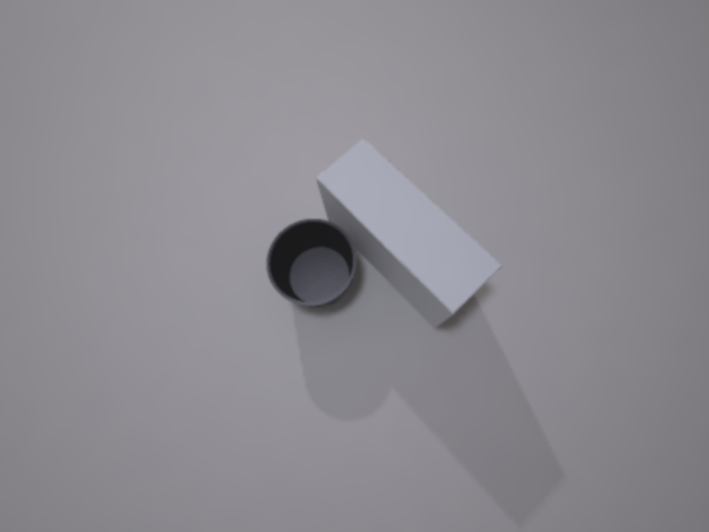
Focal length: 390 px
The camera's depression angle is 74°.
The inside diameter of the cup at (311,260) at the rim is 6 cm.
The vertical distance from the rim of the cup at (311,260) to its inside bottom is 4 cm.
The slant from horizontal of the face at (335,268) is 0°.
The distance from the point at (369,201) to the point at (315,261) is 9 cm.
